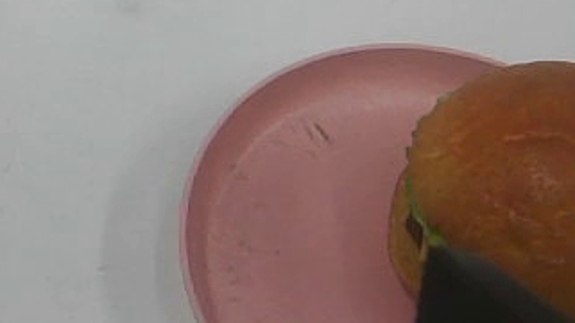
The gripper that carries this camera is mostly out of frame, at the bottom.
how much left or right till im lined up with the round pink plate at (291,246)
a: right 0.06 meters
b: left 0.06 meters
a
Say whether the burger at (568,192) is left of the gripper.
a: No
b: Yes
a
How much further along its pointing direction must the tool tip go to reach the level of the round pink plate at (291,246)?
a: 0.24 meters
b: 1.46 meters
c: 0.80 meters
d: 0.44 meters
a
